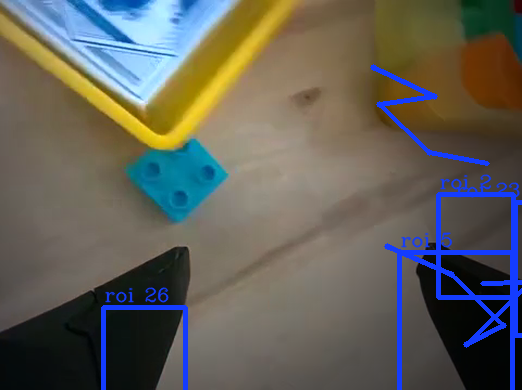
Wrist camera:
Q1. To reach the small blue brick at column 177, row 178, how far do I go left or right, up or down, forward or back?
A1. 5.1 centimeters to the left, 1.2 centimeters up, 4.8 centimeters forward

